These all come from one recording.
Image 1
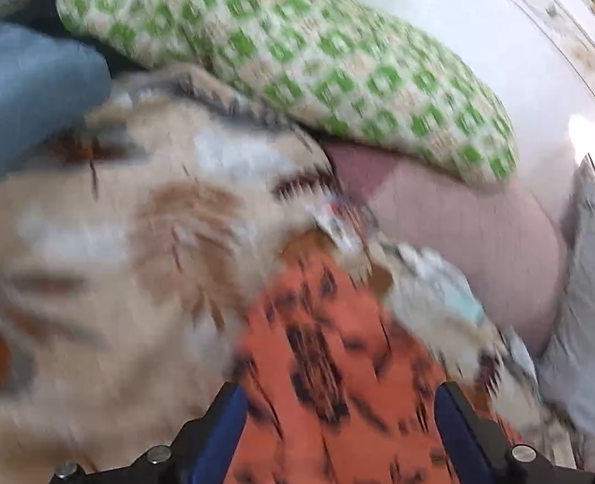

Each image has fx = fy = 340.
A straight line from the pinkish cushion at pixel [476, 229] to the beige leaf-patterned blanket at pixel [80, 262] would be 526 mm long.
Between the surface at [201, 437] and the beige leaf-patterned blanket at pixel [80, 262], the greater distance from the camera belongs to the beige leaf-patterned blanket at pixel [80, 262].
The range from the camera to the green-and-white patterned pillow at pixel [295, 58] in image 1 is 351 mm.
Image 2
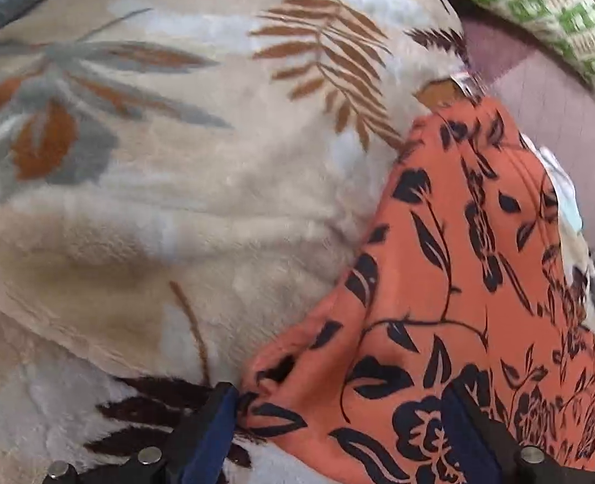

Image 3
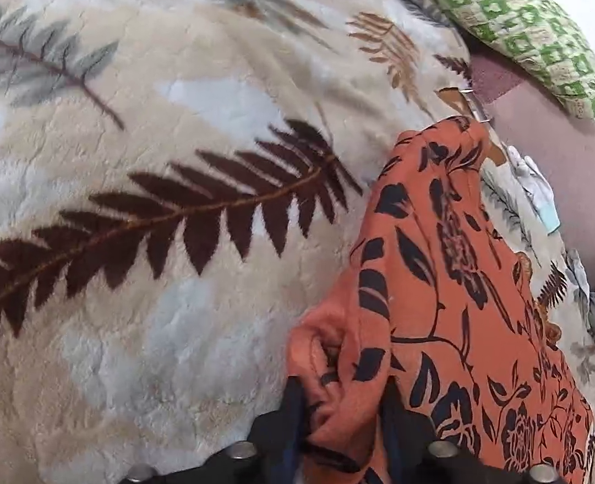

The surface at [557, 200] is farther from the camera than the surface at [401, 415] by 426 mm.
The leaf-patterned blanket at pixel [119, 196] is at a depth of 131 mm.
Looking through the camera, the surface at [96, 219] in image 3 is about 122 mm away.
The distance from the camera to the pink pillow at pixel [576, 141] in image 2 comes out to 359 mm.
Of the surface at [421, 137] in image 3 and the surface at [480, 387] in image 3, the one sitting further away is the surface at [421, 137] in image 3.
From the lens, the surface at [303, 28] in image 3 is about 263 mm away.
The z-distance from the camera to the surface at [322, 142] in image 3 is 212 mm.
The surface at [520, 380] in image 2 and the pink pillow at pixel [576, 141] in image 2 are 406 mm apart.
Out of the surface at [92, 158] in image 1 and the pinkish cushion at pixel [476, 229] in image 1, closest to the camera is the surface at [92, 158] in image 1.
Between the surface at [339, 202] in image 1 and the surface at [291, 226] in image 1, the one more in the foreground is the surface at [291, 226] in image 1.
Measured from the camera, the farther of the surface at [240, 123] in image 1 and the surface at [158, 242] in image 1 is the surface at [240, 123] in image 1.
